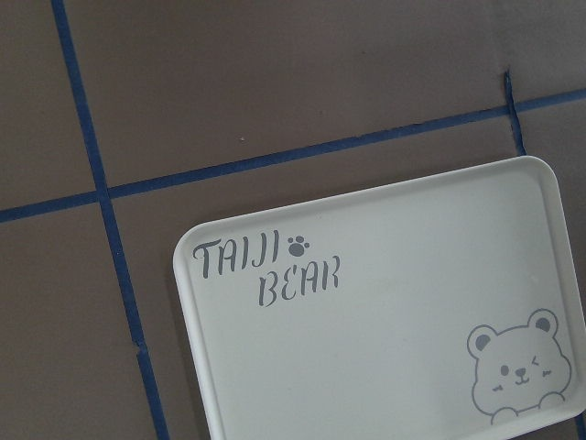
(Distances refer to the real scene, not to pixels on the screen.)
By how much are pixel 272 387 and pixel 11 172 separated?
0.292 metres

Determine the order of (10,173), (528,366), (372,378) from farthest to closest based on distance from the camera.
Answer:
(528,366) > (372,378) > (10,173)

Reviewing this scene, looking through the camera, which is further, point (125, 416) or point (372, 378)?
point (372, 378)

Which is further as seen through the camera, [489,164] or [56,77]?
[489,164]

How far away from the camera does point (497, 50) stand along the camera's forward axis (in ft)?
1.413

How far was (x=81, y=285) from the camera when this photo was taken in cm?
36.5

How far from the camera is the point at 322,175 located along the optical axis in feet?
1.313

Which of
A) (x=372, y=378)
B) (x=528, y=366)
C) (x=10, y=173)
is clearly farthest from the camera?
(x=528, y=366)

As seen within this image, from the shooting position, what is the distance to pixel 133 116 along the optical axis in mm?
374

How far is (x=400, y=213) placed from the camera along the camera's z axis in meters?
0.410

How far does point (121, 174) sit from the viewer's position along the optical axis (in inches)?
14.64

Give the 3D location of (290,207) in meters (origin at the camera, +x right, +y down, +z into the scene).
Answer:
(-0.003, -0.013, 0.384)

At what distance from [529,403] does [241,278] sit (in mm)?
318

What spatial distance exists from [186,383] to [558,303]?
375 millimetres

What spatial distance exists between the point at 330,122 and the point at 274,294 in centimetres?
17.0

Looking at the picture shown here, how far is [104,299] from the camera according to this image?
36.8cm

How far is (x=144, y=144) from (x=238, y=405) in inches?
9.72

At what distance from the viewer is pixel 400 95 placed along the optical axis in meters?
0.414

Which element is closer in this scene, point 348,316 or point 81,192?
point 81,192

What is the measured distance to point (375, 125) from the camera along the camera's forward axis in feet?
1.343

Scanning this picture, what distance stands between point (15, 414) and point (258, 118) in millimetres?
329

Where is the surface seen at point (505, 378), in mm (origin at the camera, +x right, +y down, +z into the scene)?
(212, 155, 424)

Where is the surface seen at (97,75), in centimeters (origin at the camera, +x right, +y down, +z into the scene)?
(-17.0, -12.8, 37.0)
